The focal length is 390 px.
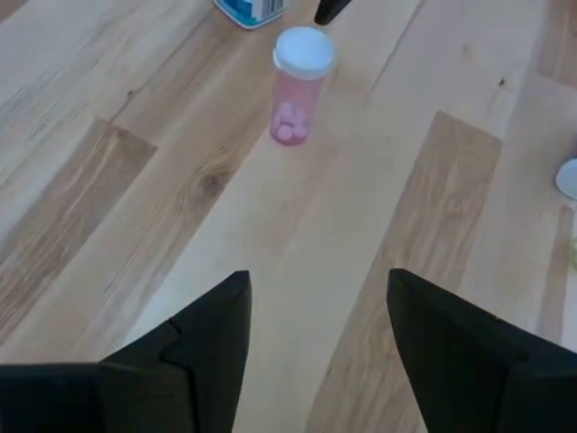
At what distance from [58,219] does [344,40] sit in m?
0.210

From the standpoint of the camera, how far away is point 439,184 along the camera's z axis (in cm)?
22.8

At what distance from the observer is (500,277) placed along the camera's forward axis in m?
0.209

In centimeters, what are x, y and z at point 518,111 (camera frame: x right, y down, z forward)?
(15.4, -7.0, 26.1)

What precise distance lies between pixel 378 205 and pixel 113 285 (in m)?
0.142

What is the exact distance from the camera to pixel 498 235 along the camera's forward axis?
21.9cm

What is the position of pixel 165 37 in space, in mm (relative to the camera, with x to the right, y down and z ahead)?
(-79, -114, 248)

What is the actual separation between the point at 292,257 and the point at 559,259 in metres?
0.151

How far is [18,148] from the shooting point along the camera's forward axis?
20.3cm

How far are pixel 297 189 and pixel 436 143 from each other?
95 mm

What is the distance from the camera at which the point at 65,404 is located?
0.117 feet

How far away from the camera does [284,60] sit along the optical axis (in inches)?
6.75

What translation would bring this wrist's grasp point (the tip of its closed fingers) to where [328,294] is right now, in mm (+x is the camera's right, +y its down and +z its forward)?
(11, 18, 83)

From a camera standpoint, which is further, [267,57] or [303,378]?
[267,57]

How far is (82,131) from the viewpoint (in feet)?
0.696

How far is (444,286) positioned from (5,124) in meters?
0.250

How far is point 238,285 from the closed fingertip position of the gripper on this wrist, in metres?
0.027

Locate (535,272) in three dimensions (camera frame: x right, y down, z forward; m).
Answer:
(0.135, 0.031, 0.213)

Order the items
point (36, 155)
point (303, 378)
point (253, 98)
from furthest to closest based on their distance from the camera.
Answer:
point (253, 98) > point (36, 155) > point (303, 378)

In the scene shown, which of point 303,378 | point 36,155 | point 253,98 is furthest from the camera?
point 253,98

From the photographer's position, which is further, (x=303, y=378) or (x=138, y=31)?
(x=138, y=31)

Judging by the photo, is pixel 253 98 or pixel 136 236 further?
pixel 253 98

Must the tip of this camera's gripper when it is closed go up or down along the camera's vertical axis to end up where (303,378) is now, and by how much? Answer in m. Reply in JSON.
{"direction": "down", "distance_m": 0.053}

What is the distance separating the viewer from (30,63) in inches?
8.90

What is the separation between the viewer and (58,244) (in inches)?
7.30

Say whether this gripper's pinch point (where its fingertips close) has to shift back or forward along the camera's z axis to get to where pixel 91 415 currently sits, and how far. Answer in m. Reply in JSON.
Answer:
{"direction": "back", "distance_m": 0.073}

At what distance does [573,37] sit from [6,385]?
1.289ft
